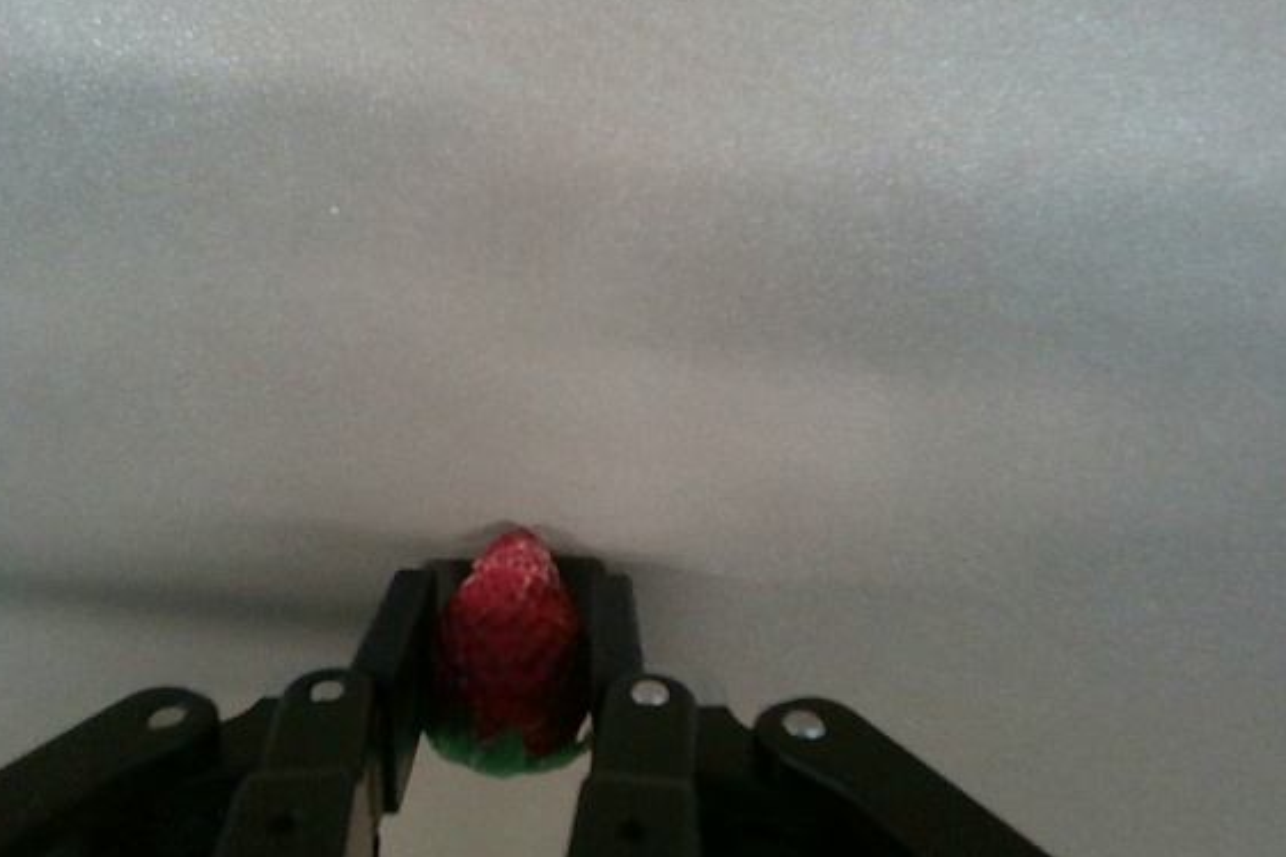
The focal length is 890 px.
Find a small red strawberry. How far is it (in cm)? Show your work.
Pixel: (510, 681)
Edges: (507, 535), (507, 773)
Apparent size = 773 - 535 = 238 px
Actual size: about 3.6 cm
Distance = focal length * actual size / apparent size = 890 * 3.6 / 238 = 13.5 cm
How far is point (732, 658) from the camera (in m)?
0.16
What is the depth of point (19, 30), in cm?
13.9
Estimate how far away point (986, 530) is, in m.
0.16
